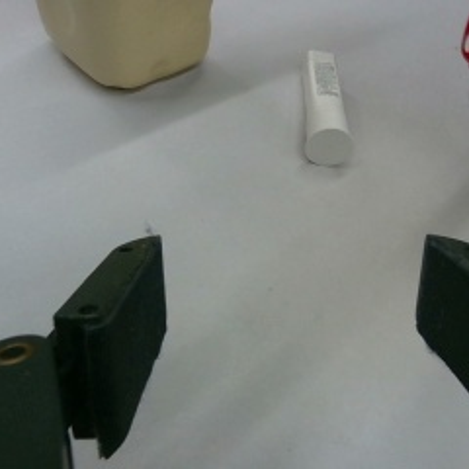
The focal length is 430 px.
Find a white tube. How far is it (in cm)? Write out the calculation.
Location: (329, 143)
Opposite edges: (306, 108), (343, 107)
Apparent span = sqrt((343 - 306)^2 + (108 - 107)^2) = 37 px
True span ≈ 2.1 cm
Depth = focal length * true span / apparent span = 430 * 2.1 / 37 = 24.4 cm
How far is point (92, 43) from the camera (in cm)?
22.6
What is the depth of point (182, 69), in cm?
28.0
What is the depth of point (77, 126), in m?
0.233
